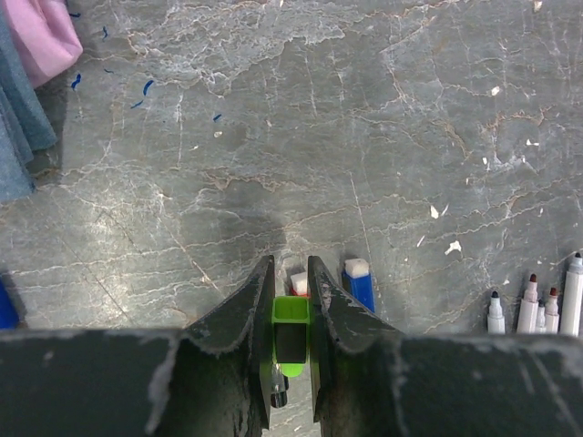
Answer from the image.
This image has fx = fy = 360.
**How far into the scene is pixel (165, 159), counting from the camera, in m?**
0.159 meters from the camera.

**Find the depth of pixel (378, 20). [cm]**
17.4 centimeters or so.

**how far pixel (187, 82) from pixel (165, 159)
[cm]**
3.6 centimeters or so.

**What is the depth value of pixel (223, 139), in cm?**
16.4 centimeters, roughly.

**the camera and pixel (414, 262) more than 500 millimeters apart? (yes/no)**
No.

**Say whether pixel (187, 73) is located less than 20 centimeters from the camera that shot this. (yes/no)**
Yes.

